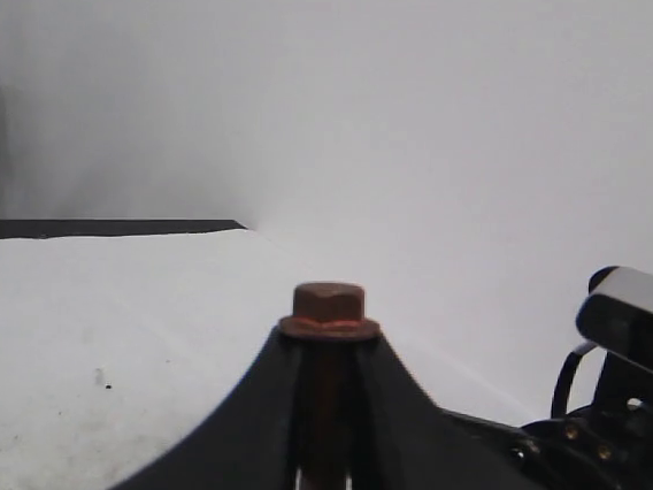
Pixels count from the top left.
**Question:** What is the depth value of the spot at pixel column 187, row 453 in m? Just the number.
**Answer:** 0.073

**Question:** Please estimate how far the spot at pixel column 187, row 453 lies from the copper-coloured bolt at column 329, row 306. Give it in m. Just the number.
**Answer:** 0.046

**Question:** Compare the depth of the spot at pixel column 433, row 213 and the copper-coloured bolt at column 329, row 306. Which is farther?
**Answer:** spot at pixel column 433, row 213

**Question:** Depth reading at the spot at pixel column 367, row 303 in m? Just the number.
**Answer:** 0.837

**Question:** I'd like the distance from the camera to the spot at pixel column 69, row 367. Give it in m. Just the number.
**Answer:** 0.433

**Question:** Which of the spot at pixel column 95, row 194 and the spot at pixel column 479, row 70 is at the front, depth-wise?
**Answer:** spot at pixel column 479, row 70

